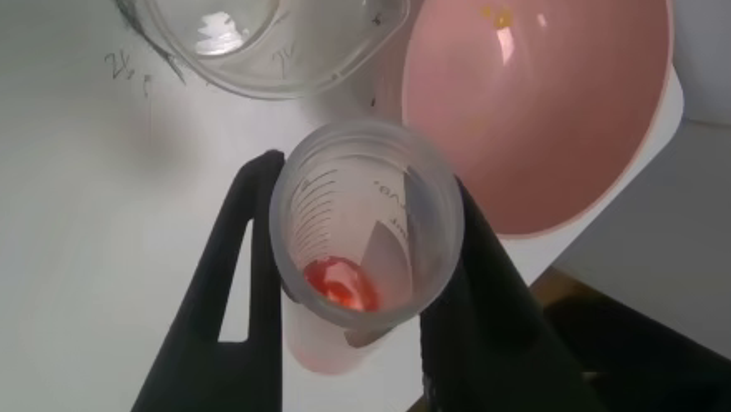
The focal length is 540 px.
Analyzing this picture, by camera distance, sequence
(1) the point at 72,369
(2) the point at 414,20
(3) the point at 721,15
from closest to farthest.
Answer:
(2) the point at 414,20
(1) the point at 72,369
(3) the point at 721,15

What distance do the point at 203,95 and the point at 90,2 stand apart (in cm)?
6.2

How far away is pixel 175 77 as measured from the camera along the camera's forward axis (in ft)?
0.790

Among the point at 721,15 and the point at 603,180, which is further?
the point at 721,15

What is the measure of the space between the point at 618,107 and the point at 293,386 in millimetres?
239

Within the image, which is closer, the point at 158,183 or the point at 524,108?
the point at 158,183

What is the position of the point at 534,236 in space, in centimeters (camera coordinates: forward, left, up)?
(27.2, -8.0, -1.5)

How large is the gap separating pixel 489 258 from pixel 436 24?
0.219 m

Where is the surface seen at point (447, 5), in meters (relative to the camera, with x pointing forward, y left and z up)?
(0.285, -0.042, 0.104)

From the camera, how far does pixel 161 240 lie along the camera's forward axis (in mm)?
261

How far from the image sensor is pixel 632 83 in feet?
0.948

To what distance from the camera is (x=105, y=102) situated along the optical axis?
0.229 m

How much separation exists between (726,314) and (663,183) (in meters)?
0.202

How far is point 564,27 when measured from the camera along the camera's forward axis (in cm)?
29.8

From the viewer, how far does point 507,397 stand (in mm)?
73

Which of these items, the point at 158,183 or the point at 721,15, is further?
the point at 721,15

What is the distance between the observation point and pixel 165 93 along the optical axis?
0.241 metres

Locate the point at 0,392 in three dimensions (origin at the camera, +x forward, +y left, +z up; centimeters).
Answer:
(24.5, 17.9, -9.2)

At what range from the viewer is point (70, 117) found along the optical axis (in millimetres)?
224

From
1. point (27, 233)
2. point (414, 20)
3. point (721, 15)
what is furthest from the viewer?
point (721, 15)

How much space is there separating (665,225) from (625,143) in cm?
31.7

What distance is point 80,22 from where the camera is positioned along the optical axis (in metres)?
0.215

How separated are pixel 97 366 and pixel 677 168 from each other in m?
0.466
